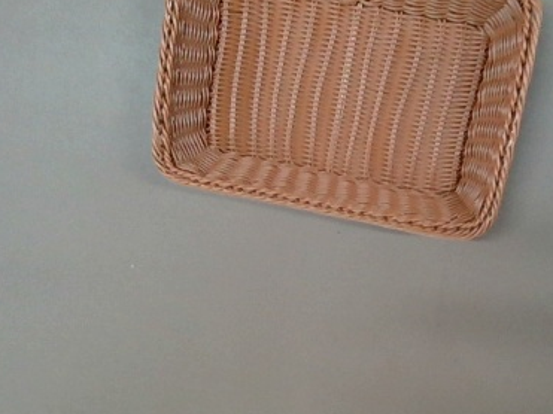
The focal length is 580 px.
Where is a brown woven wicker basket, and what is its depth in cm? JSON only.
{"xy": [343, 79], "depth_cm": 59.3}
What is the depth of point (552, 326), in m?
0.643
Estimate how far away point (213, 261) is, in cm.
64.2
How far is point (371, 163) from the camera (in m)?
0.609
